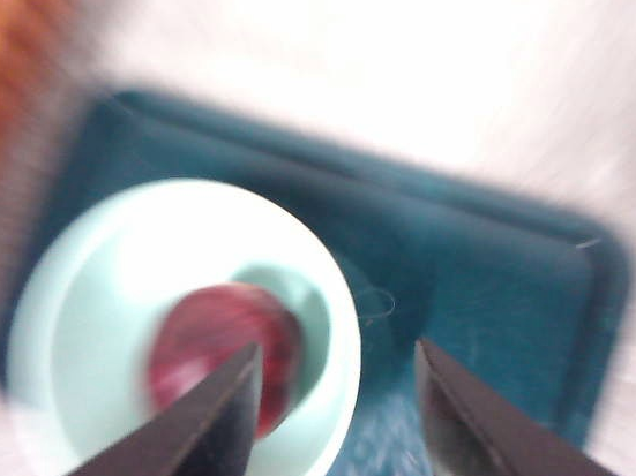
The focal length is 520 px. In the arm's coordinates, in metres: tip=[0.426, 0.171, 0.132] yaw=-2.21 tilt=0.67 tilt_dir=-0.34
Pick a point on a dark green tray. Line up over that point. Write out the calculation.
Dark green tray: pixel (513, 281)
Spot straight below the gripper: (390, 365)
Error right in the picture ≈ 0.051 m
Error up in the picture ≈ 0.033 m
Picture right, in the arm's axes = (cos(yaw), sin(yaw)) = (cos(-2.21), sin(-2.21)) = (-0.597, -0.803)
Picture up, in the arm's axes = (-sin(yaw), cos(yaw)) = (0.803, -0.597)
Move = error right · picture right + error up · picture up = 0.051 · (-0.597, -0.803) + 0.033 · (0.803, -0.597) = (-0.004, -0.061) m
Goal = tip + move = (0.426, 0.171) + (-0.004, -0.061) = (0.422, 0.110) m
Length of the move = √((-0.004)² + (-0.061)²) = 0.061 m
Already lined up (within 0.02 m)? 0.061 ≥ 0.02, so no
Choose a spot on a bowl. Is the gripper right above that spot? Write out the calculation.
Bowl: pixel (158, 241)
Spot straight below the gripper: (390, 365)
Error right in the picture ≈ -0.087 m
Error up in the picture ≈ 0.047 m
Picture right, in the arm's axes = (cos(yaw), sin(yaw)) = (cos(-2.21), sin(-2.21)) = (-0.597, -0.803)
Picture up, in the arm's axes = (-sin(yaw), cos(yaw)) = (0.803, -0.597)
Move = error right · picture right + error up · picture up = -0.087 · (-0.597, -0.803) + 0.047 · (0.803, -0.597) = (0.090, 0.042) m
Goal = tip + move = (0.426, 0.171) + (0.090, 0.042) = (0.516, 0.213) m
Length of the move = √(0.090² + 0.042²) = 0.099 m
Lined up (within 0.02 m)? 0.099 ≥ 0.02, so no
